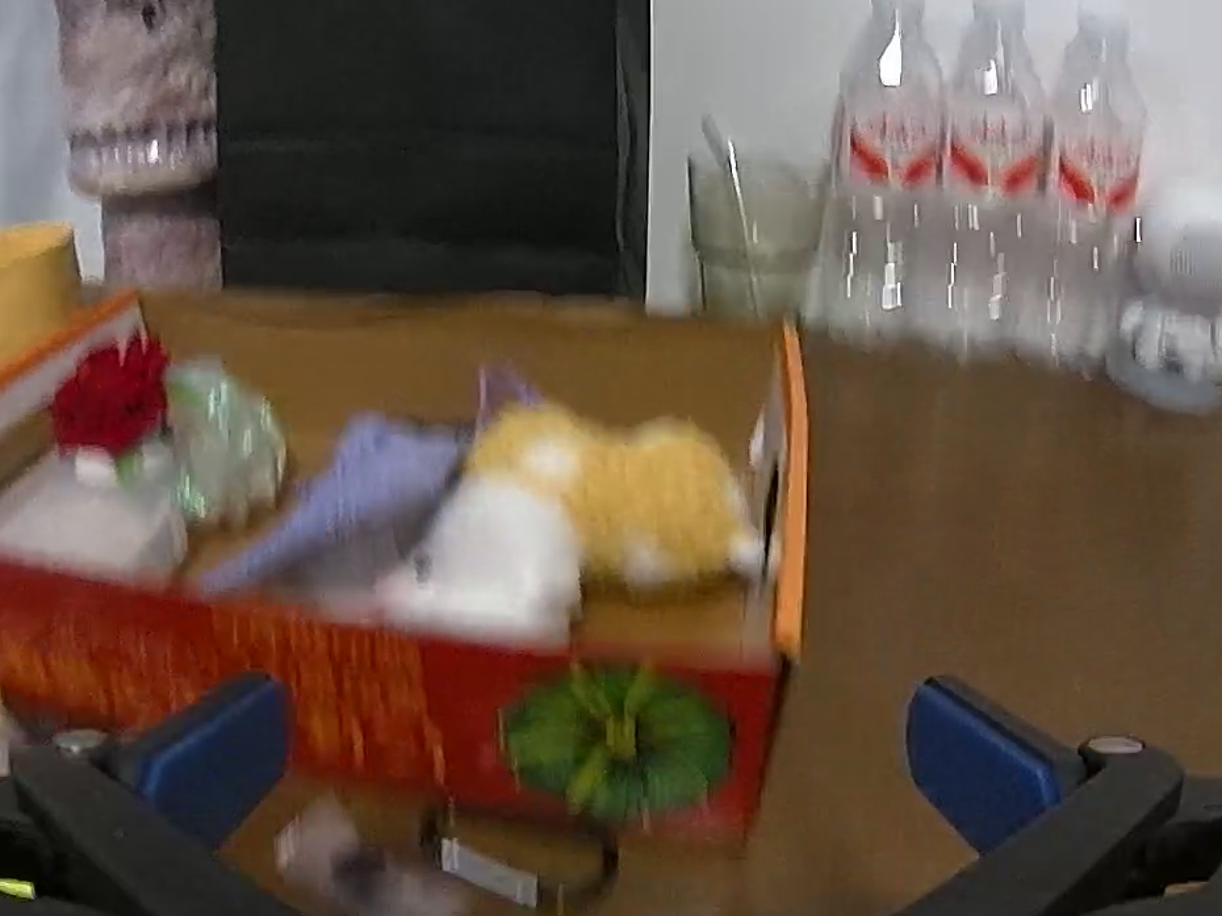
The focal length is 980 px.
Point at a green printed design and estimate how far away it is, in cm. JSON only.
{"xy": [616, 741], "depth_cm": 24.0}
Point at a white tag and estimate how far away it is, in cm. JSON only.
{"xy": [493, 874], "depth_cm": 24.6}
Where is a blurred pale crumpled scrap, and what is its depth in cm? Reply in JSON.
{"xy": [371, 873], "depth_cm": 24.4}
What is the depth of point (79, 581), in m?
0.25
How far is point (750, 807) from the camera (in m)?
0.25
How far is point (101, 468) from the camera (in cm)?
33.9
